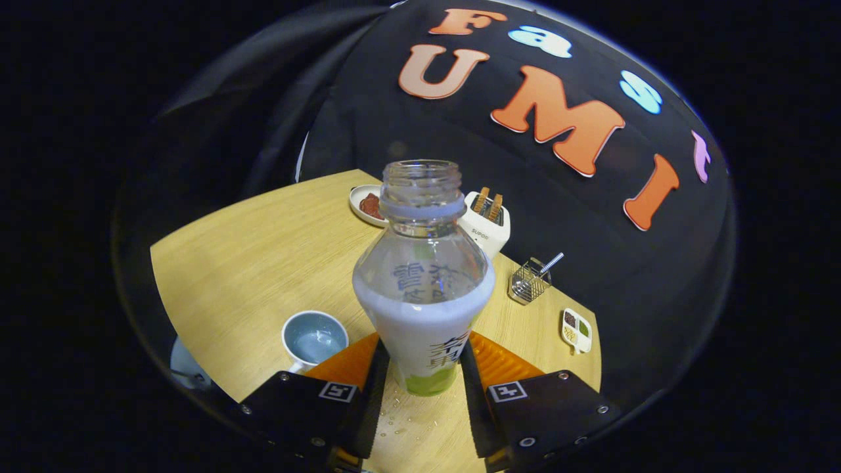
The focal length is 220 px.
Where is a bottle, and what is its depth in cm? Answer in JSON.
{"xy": [424, 288], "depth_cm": 7.6}
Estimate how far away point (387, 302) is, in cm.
7.6
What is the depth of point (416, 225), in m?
0.076
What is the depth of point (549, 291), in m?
0.600
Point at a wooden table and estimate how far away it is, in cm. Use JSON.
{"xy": [263, 263], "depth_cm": 32.9}
